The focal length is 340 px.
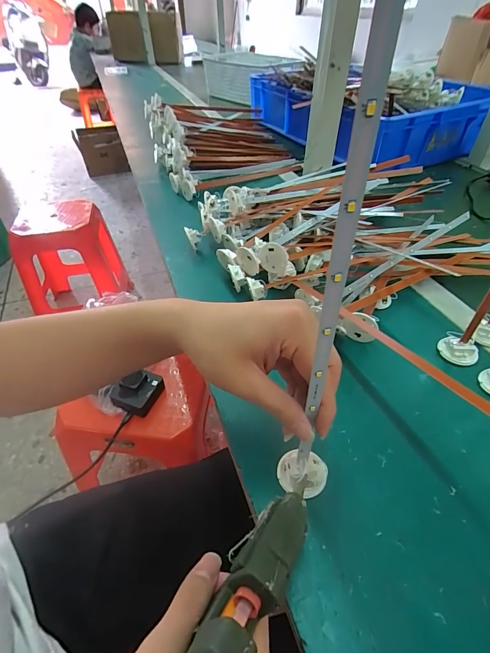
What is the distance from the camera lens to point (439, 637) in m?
0.208

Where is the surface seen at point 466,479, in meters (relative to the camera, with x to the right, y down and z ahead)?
(0.179, 0.123, 0.274)

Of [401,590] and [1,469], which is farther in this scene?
[1,469]

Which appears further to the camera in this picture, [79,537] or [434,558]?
[79,537]

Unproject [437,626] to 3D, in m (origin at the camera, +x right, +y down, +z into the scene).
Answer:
(0.120, 0.186, 0.212)

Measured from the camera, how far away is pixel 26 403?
0.304m

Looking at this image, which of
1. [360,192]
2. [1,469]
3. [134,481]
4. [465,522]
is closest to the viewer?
[360,192]

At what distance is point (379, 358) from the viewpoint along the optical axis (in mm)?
365

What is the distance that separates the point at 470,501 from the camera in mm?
263

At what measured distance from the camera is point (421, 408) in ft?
1.049

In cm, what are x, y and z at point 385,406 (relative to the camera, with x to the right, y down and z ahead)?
(13.6, 7.7, 32.6)

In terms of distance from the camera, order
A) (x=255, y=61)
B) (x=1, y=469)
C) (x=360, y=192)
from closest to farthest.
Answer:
(x=360, y=192) → (x=1, y=469) → (x=255, y=61)

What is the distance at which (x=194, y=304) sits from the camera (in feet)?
0.800

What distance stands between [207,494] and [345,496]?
23.3 centimetres

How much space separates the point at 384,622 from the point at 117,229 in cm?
234.3

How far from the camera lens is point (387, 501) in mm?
265

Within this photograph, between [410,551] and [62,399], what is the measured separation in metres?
0.305

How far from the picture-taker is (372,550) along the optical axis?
0.242 meters

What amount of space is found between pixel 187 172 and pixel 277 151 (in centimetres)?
28.4

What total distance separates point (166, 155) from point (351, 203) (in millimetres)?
749

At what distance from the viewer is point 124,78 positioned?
2.107 meters

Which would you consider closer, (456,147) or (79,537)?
(79,537)

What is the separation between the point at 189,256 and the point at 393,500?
1.357 ft
